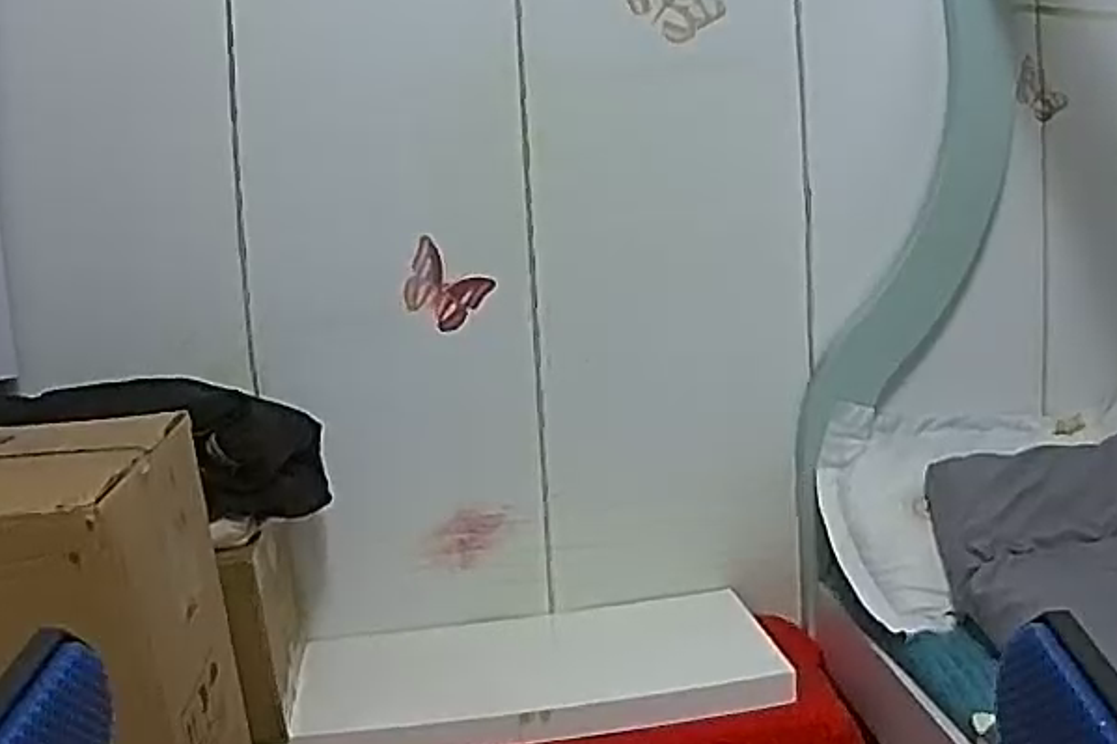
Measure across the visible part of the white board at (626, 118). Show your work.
Physical size ≈ 37.5 cm
Edges: (529, 123), (797, 110)
Apparent size = √((797 − 529)² + (123 − 110)²) = 268 px
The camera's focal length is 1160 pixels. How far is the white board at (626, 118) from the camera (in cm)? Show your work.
Distance from the camera = focal length × physical size ÷ apparent size = 1160 × 37.5 ÷ 268 = 162.3 cm
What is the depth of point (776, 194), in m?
1.591
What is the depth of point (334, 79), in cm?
150.3
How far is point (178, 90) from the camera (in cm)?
147.8
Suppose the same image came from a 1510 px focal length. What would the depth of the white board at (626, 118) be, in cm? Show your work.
Distance from the camera = focal length × physical size ÷ apparent size = 1510 × 37.5 ÷ 268 = 211.3 cm
